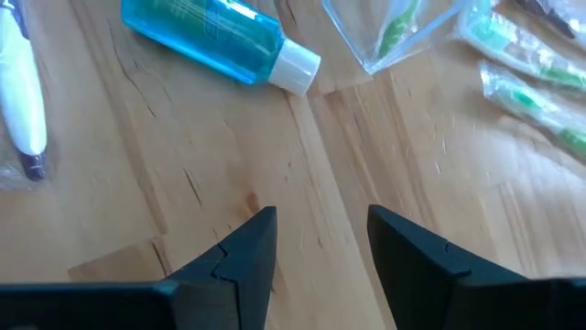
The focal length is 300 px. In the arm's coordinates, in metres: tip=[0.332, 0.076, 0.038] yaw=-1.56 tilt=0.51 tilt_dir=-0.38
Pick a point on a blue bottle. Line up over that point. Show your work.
Blue bottle: at (216, 30)
Going straight down, the gripper lands at: (306, 210)
Offset right in the image ≈ -0.043 m
Offset up in the image ≈ 0.075 m
Image right, in the arm's axes = (cos(yaw), sin(yaw)) = (cos(-1.56), sin(-1.56)) = (0.011, -1.000)
Image up, in the arm's axes = (-sin(yaw), cos(yaw)) = (1.000, 0.011)
Move = offset right * image right + offset up * image up = -0.043 * (0.011, -1.000) + 0.075 * (1.000, 0.011) = (0.075, 0.044) m
New position = tip + move = (0.332, 0.076) + (0.075, 0.044) = (0.407, 0.120) m
Distance to move = sqrt(0.075^2 + 0.044^2) = 0.087 m
Lined up before moving (within 0.02 m)? 0.087 >= 0.02, so no
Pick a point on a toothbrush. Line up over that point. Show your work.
Toothbrush: at (21, 93)
Going straight down, the gripper lands at: (306, 210)
Offset right in the image ≈ -0.120 m
Offset up in the image ≈ 0.048 m
Image right, in the arm's axes = (cos(yaw), sin(yaw)) = (cos(-1.56), sin(-1.56)) = (0.011, -1.000)
Image up, in the arm's axes = (-sin(yaw), cos(yaw)) = (1.000, 0.011)
Move = offset right * image right + offset up * image up = -0.120 * (0.011, -1.000) + 0.048 * (1.000, 0.011) = (0.047, 0.121) m
New position = tip + move = (0.332, 0.076) + (0.047, 0.121) = (0.379, 0.197) m
Distance to move = sqrt(0.047^2 + 0.121^2) = 0.130 m
Lined up before moving (within 0.02 m)? 0.130 >= 0.02, so no
